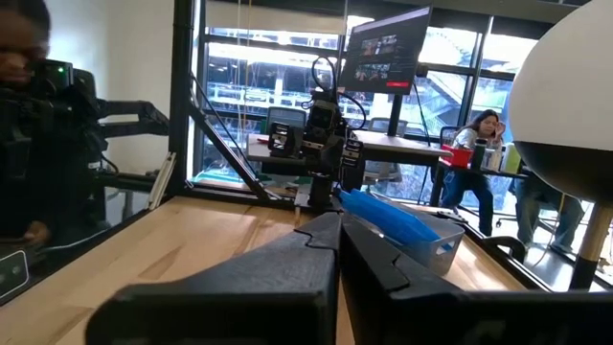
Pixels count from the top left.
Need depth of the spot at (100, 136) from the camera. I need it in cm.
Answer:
72.3
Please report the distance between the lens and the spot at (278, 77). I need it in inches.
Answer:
124.0
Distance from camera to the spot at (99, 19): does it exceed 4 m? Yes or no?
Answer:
no
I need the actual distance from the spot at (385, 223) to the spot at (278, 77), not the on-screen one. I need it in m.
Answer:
2.891
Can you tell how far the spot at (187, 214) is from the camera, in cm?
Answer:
65.0
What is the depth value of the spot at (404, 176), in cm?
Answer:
277.1
